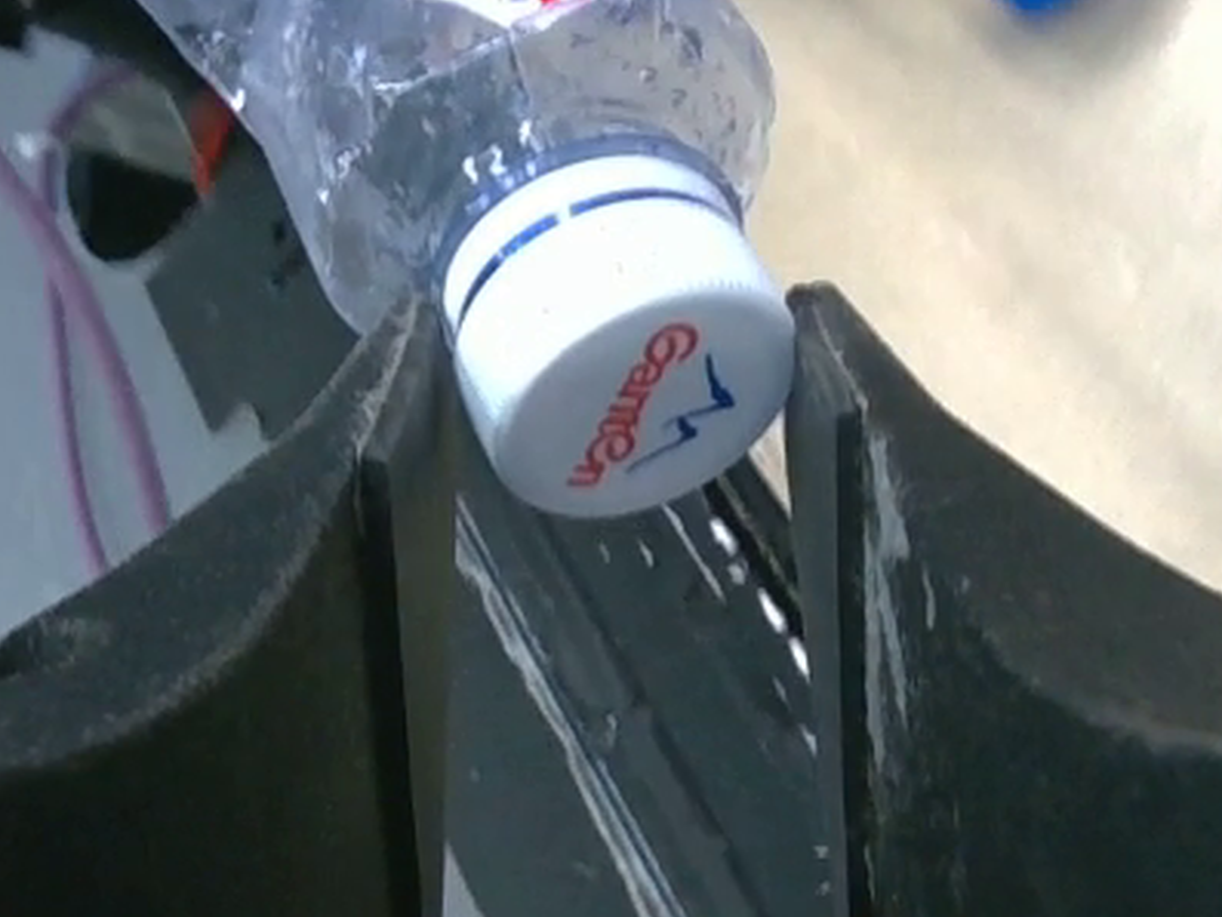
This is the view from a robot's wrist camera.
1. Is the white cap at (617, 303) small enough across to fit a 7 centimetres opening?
yes
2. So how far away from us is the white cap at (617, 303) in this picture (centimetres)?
12.0
